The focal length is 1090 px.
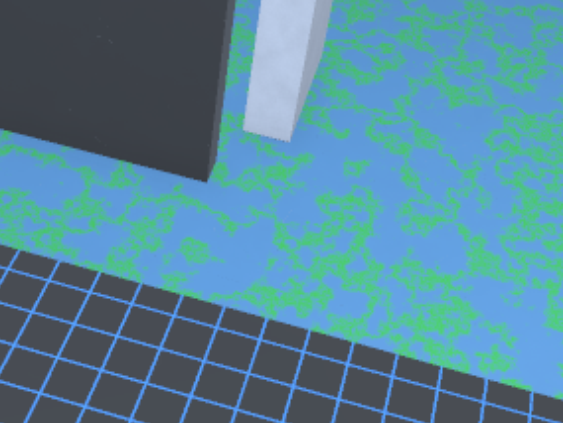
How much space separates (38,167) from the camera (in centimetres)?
186.6

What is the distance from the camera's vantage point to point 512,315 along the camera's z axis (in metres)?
1.766

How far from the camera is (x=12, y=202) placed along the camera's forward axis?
1796 mm

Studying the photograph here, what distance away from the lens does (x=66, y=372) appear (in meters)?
0.496

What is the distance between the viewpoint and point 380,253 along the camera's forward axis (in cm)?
182.5

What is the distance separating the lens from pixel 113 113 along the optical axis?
183.3 cm

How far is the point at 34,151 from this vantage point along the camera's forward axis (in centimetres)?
189.4

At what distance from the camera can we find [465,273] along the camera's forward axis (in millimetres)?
1819
